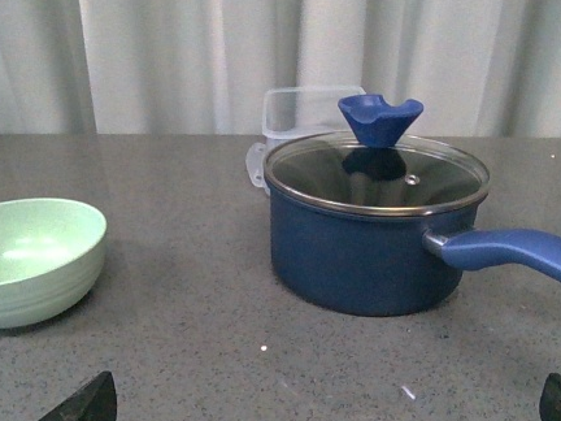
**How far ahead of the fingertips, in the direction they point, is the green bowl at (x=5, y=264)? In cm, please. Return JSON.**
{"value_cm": 28.7}

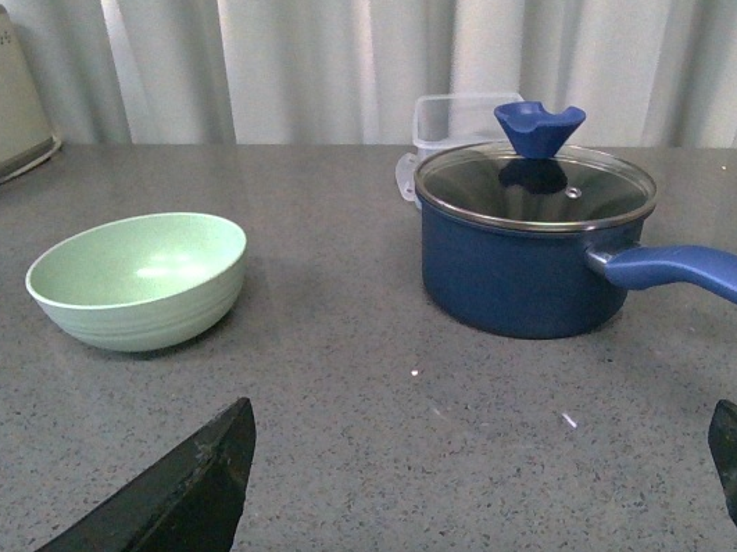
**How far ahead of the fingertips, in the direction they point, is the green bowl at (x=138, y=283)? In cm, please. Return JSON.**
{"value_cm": 28.7}

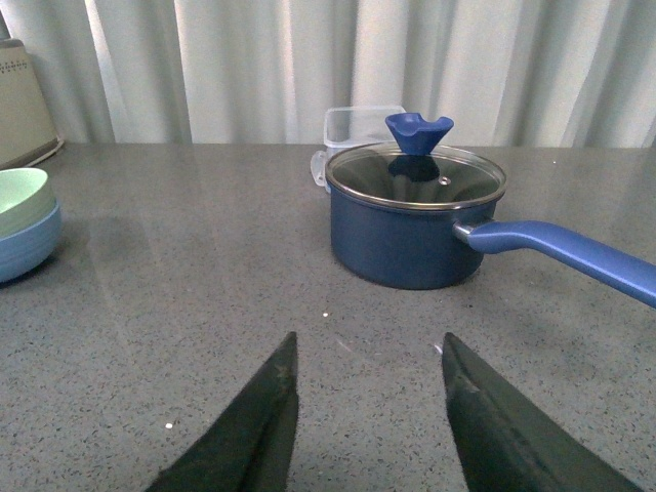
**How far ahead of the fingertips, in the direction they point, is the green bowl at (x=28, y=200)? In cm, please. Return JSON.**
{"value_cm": 25.5}

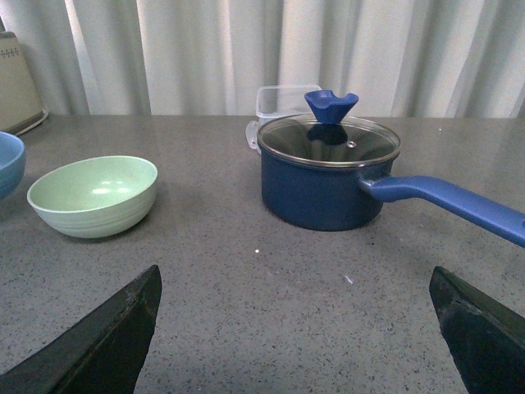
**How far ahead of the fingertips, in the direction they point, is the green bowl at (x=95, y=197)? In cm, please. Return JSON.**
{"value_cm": 28.8}

